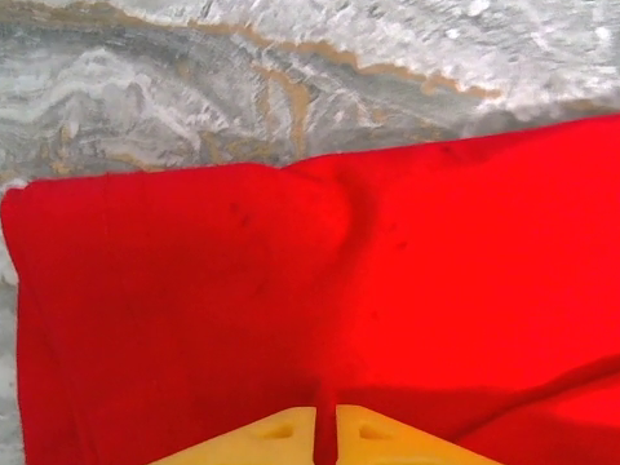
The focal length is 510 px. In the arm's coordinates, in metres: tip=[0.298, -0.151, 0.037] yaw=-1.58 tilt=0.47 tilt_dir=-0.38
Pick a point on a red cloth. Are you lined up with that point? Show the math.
Red cloth: pixel (508, 292)
Where the gripper would land: (311, 407)
Offset right in the picture ~ 0.045 m
Offset up in the picture ~ 0.023 m
Picture right, in the arm's axes = (cos(yaw), sin(yaw)) = (cos(-1.58), sin(-1.58)) = (-0.009, -1.000)
Picture up, in the arm's axes = (-sin(yaw), cos(yaw)) = (1.000, -0.009)
Move = offset right * picture right + offset up * picture up = 0.045 * (-0.009, -1.000) + 0.023 * (1.000, -0.009) = (0.023, -0.045) m
New position = tip + move = (0.298, -0.151) + (0.023, -0.045) = (0.321, -0.196) m
Length of the move = sqrt(0.023**2 + (-0.045)**2) = 0.051 m
Lined up (within 0.02 m)? 0.051 >= 0.02, so no
